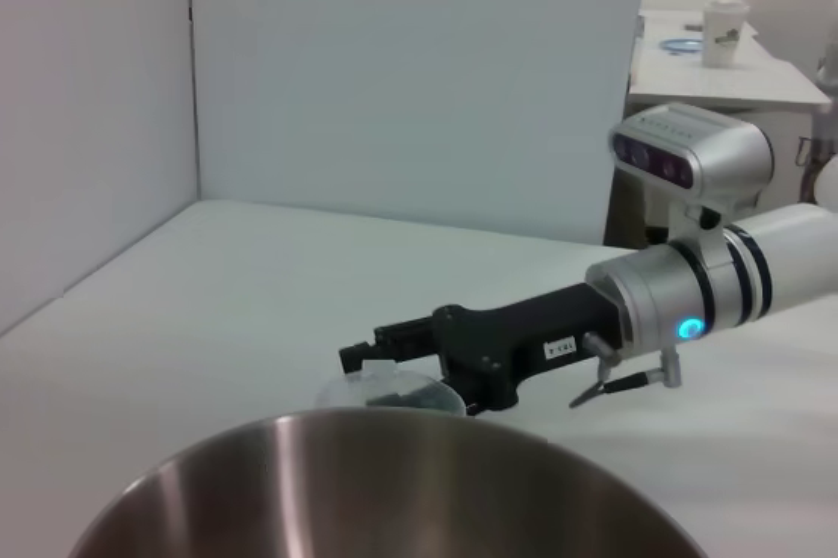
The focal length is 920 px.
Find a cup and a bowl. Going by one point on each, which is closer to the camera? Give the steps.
Cup: pixel (725, 32), depth ~ 177.8 cm
Bowl: pixel (384, 530), depth ~ 40.6 cm
Depths: 40.6 < 177.8
Answer: bowl
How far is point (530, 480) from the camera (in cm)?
38.7
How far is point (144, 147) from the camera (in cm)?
80.1
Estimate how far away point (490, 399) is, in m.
0.49
